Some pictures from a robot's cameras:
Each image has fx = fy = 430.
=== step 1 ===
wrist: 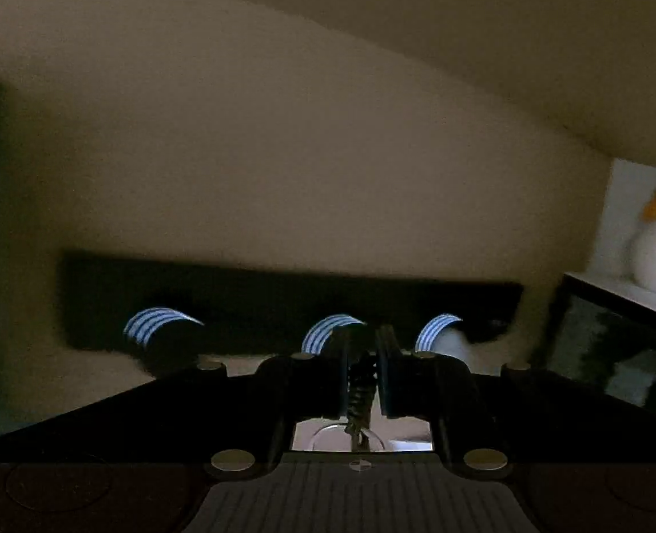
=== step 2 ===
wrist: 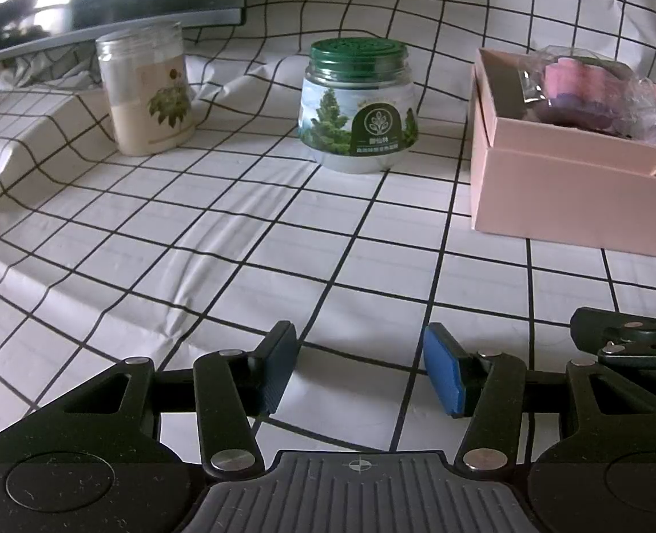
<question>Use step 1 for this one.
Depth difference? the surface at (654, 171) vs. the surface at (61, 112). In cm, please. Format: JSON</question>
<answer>{"value_cm": 21.2}</answer>
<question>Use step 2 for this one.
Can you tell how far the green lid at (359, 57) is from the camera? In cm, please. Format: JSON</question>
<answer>{"value_cm": 23.7}</answer>
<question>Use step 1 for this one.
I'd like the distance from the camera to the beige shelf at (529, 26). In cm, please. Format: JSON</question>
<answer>{"value_cm": 21.9}</answer>
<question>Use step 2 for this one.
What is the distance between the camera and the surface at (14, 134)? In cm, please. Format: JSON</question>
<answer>{"value_cm": 29.8}</answer>
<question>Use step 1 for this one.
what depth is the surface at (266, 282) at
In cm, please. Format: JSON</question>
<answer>{"value_cm": 35.0}</answer>
